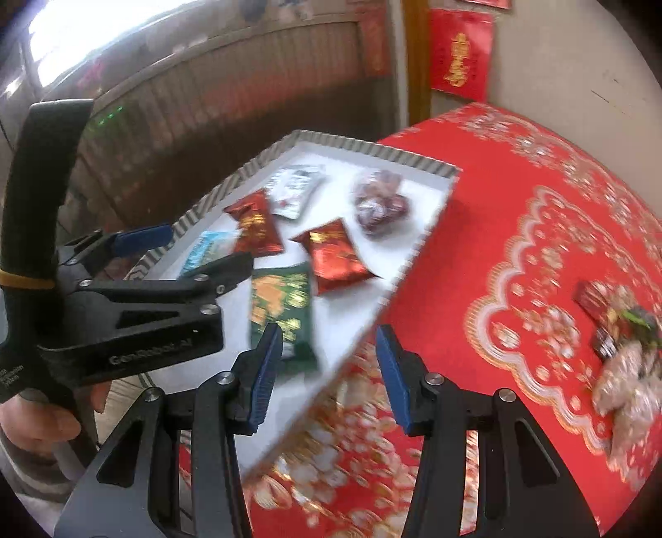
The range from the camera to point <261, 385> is 3.1 in.
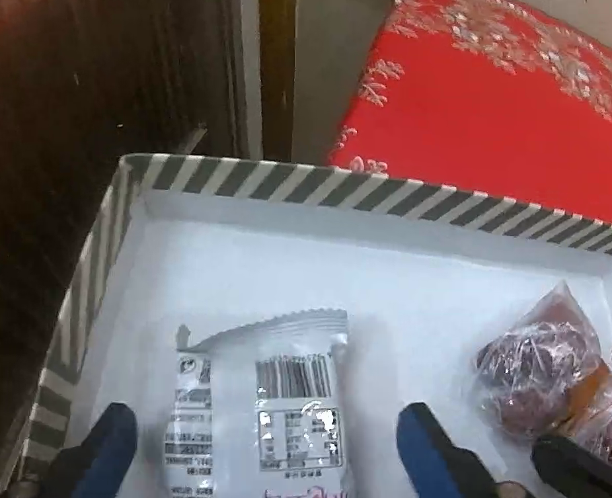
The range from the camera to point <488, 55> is 11.4 in.
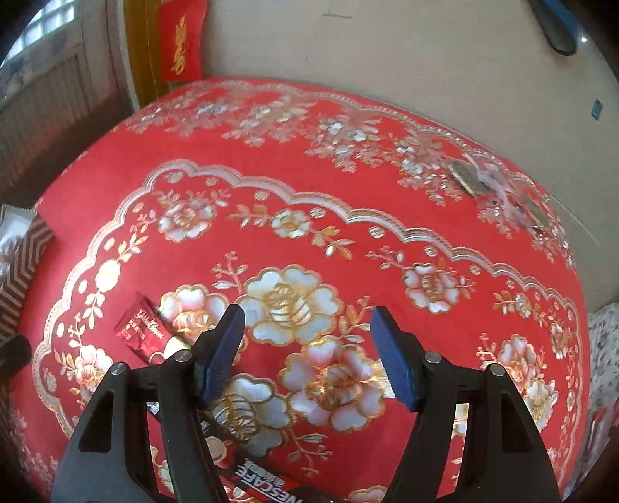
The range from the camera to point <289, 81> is 15.0 in.
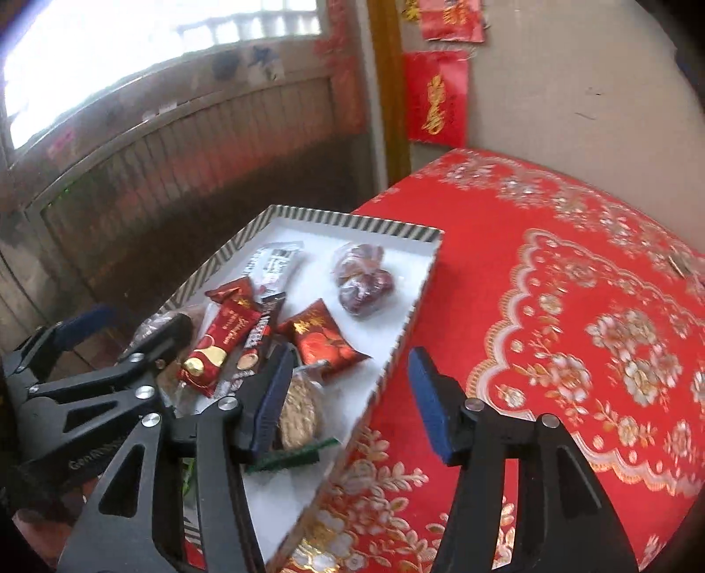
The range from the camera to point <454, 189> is 15.4 in.
